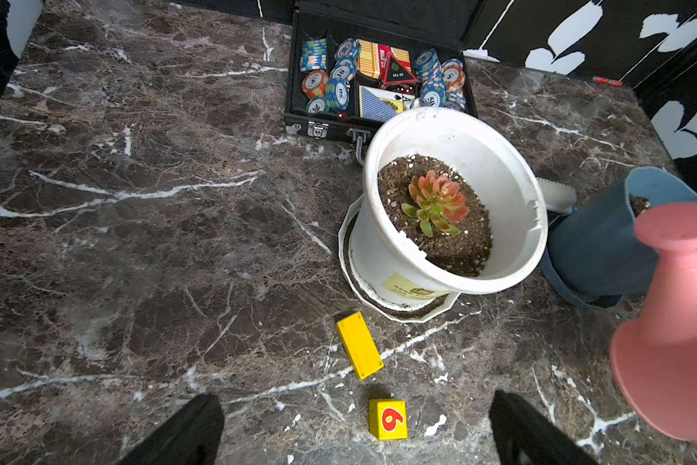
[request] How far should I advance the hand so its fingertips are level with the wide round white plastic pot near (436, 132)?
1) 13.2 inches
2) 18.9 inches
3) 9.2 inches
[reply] 3
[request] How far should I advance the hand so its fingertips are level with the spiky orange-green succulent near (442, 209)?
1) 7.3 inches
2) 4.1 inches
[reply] 1
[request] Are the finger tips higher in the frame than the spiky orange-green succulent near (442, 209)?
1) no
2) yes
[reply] 1
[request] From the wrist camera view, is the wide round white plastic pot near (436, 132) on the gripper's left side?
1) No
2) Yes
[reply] 1
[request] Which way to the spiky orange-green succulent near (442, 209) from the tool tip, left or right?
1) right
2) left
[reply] 1
